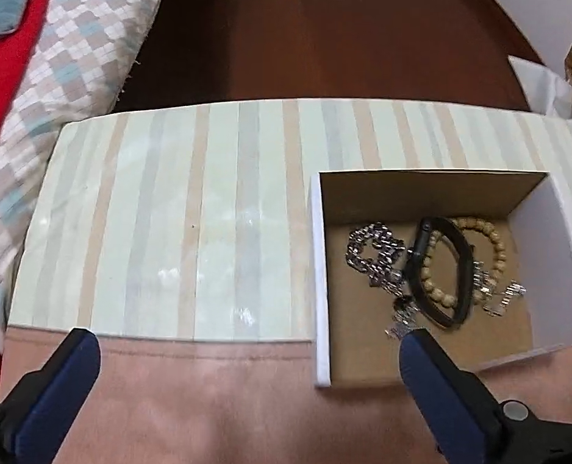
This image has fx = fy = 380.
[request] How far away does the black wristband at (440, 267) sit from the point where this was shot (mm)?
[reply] The range from the camera to the black wristband at (440, 267) is 268 millimetres.
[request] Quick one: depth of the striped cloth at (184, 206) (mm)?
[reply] The estimated depth of the striped cloth at (184, 206) from the camera is 292 millimetres.
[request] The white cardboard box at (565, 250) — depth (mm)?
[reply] The camera is separated from the white cardboard box at (565, 250) by 206 millimetres.
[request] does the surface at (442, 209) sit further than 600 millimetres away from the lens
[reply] no
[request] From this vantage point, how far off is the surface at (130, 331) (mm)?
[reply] The camera sees the surface at (130, 331) at a depth of 251 millimetres.
